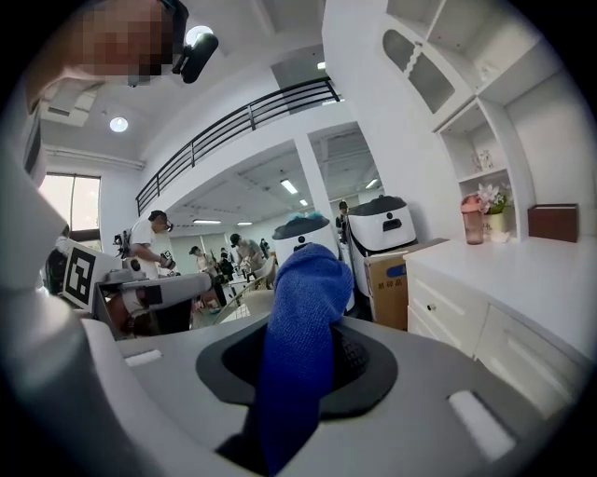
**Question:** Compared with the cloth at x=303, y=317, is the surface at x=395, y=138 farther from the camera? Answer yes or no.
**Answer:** yes

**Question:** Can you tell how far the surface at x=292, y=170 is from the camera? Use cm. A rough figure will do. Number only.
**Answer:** 317

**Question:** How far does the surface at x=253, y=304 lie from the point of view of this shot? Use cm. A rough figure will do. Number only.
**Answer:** 50

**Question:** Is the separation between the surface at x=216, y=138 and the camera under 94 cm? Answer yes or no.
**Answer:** no

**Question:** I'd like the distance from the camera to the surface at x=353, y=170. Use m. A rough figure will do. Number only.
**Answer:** 3.91

